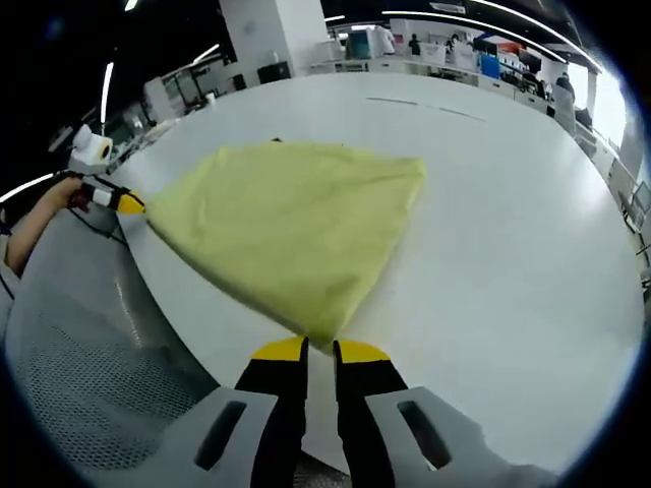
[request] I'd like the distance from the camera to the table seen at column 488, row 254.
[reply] Approximately 13.3 centimeters
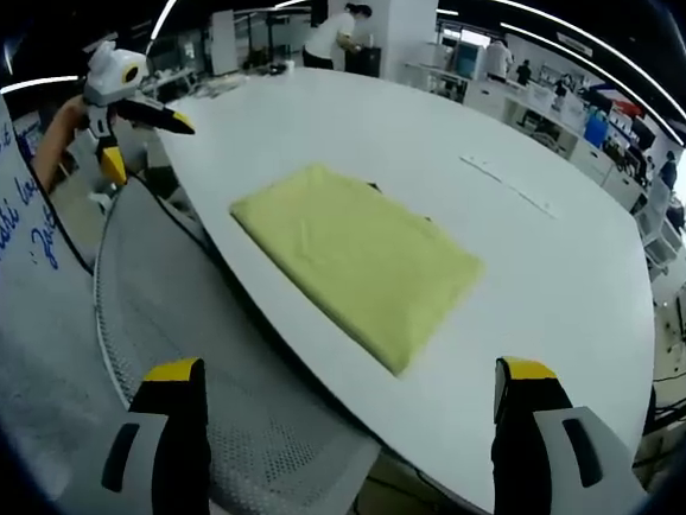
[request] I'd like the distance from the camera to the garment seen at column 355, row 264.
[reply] Approximately 33.8 centimeters
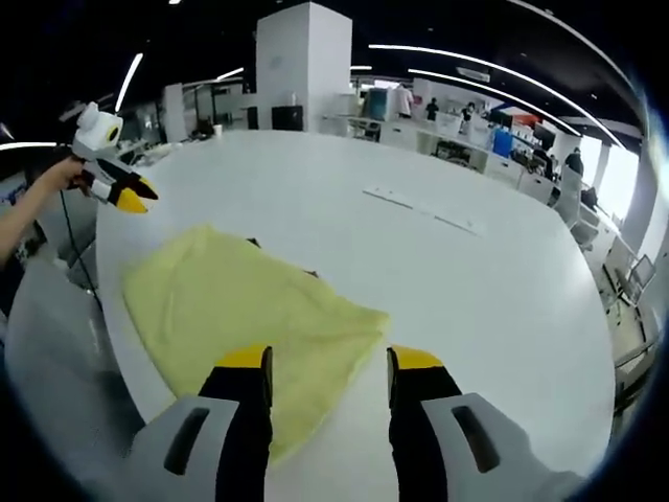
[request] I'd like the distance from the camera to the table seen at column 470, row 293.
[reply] Approximately 26.7 centimeters
